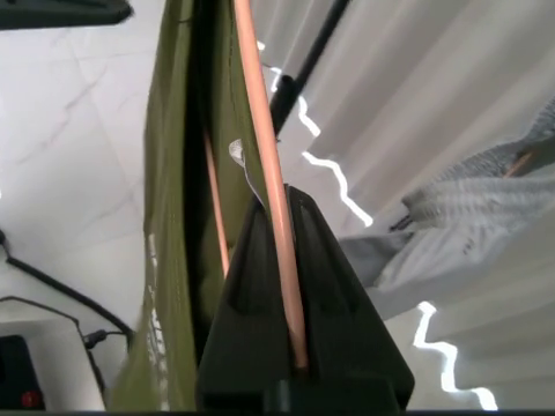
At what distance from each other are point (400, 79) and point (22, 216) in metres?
1.24

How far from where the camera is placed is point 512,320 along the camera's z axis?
3.658ft

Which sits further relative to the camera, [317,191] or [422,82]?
[317,191]

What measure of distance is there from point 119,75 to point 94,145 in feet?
1.22

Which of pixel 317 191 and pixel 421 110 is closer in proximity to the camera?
pixel 421 110

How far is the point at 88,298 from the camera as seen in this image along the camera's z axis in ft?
3.35

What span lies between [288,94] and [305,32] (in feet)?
2.99

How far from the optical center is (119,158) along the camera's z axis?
4.186 ft

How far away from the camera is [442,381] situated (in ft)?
4.34

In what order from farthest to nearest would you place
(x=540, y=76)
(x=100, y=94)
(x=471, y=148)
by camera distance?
(x=100, y=94)
(x=471, y=148)
(x=540, y=76)

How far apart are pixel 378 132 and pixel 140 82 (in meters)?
0.96

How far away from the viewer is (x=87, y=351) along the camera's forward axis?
0.76 meters

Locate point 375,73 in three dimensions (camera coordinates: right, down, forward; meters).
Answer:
(0.319, -0.445, 1.250)

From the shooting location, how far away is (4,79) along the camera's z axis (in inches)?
48.75

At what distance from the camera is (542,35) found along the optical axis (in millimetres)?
858

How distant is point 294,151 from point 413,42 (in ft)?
2.02

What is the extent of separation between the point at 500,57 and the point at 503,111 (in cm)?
13.3

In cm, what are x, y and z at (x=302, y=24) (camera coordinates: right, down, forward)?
(9.3, -70.6, 143.3)

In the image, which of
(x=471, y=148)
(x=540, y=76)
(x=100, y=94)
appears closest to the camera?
(x=540, y=76)

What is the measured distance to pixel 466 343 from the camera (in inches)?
49.97

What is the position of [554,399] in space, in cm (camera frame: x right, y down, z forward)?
(77.5, 53.8, 109.0)

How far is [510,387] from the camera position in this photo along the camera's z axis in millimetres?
1190
